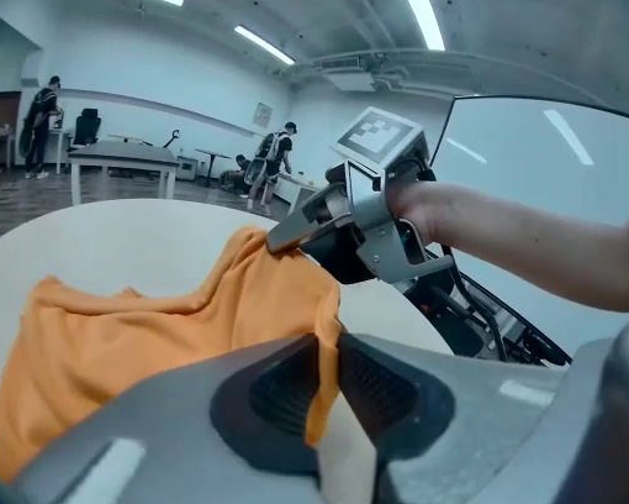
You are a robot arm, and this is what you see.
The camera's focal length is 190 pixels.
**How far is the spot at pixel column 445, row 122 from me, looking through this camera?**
76.2 cm

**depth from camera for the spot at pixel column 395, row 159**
13.0 cm

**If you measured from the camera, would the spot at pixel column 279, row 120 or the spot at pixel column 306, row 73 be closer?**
The spot at pixel column 306, row 73

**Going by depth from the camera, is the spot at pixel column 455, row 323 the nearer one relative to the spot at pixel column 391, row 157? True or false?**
False

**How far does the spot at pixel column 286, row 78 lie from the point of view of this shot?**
362.3 cm

